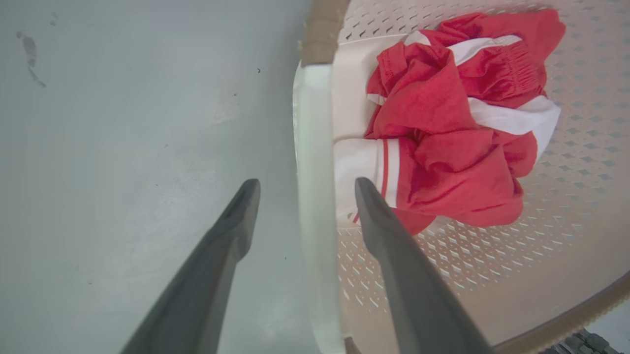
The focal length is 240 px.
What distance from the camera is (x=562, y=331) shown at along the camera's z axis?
6.14 inches

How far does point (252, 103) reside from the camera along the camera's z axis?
9.19 inches

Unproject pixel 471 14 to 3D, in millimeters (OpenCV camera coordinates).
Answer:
(133, -131, 196)

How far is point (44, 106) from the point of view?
20.3 centimetres

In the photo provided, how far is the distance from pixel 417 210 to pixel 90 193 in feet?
1.01

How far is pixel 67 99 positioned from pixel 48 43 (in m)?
0.05

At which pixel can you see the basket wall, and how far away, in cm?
(566, 197), 23.7 cm

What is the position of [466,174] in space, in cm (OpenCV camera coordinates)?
(11.3, 0.3, 17.7)

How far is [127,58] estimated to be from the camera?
0.671 ft

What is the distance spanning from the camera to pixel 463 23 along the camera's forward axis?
0.21 metres

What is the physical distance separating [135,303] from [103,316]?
0.04m

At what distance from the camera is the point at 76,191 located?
227 mm

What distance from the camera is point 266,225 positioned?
0.881ft

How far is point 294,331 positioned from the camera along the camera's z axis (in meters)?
0.32

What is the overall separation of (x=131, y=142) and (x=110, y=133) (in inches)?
0.77

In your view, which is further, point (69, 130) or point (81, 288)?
point (81, 288)
